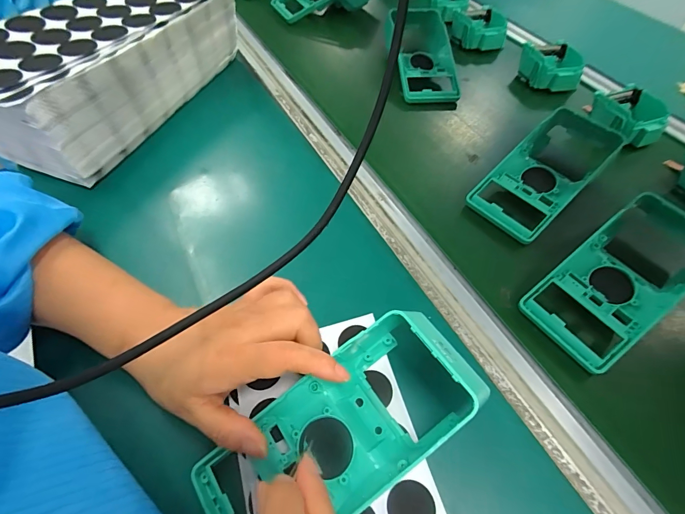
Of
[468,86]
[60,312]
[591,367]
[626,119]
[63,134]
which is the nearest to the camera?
[60,312]

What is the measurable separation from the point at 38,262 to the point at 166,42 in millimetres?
288

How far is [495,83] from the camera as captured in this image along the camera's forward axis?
568mm

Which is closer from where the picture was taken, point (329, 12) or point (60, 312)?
point (60, 312)

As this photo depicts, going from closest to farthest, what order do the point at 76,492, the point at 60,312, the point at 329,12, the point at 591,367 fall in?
the point at 76,492, the point at 60,312, the point at 591,367, the point at 329,12

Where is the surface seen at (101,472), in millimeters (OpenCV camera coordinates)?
(-129, 116, 197)

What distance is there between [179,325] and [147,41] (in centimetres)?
34.9

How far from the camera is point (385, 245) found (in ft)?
1.180

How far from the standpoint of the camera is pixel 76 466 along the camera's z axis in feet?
0.632

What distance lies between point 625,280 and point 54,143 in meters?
0.525

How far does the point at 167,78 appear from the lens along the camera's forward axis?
42.8cm

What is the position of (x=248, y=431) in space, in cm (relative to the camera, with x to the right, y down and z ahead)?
(-5.6, 10.4, 22.0)

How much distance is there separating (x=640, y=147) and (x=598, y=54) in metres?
0.549

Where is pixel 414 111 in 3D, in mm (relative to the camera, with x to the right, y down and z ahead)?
(99, -200, 508)

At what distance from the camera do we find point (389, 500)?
0.234 m

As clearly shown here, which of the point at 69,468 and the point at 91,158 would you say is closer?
the point at 69,468

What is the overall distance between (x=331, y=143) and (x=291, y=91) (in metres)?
0.129

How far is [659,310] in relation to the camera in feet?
0.997

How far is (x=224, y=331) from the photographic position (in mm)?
237

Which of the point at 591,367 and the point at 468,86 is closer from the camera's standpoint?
the point at 591,367

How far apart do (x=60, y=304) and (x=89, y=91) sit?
0.218 meters

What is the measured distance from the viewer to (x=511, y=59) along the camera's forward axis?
612mm

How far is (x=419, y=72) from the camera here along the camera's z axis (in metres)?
0.531
